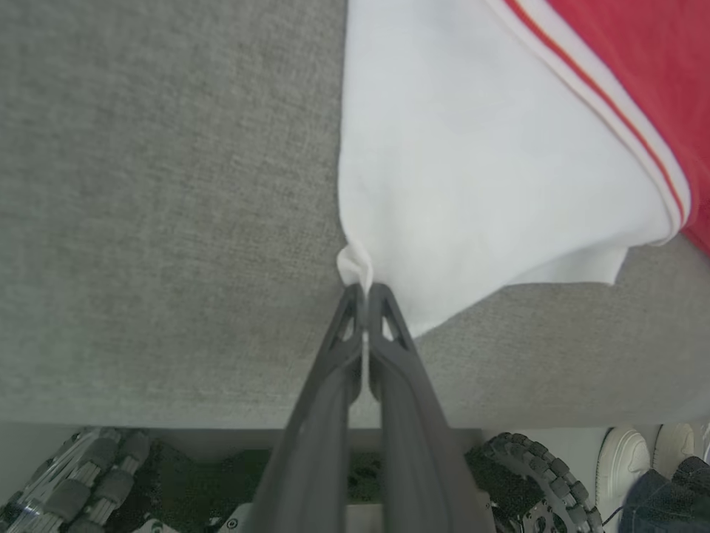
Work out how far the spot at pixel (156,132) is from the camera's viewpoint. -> 74 mm
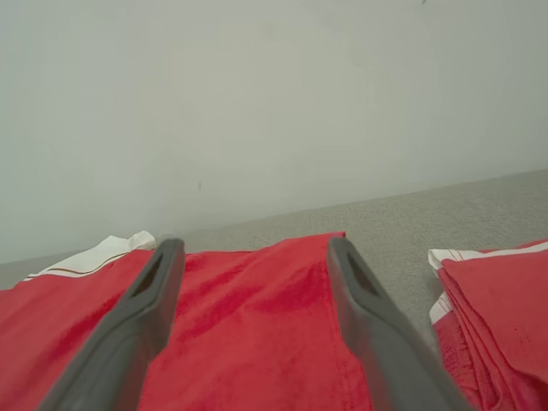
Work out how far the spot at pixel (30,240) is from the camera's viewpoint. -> 689 mm
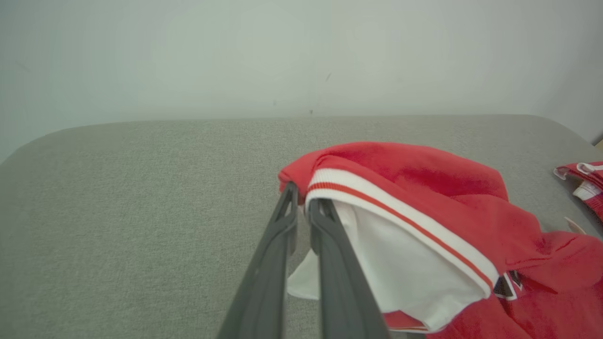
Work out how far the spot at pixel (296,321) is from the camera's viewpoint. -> 175 mm
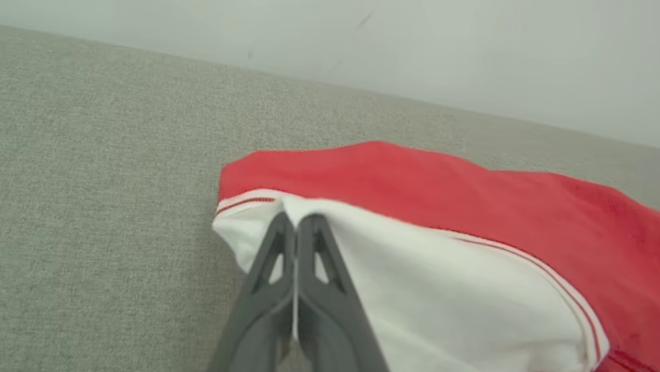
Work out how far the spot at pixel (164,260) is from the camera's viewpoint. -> 190 mm
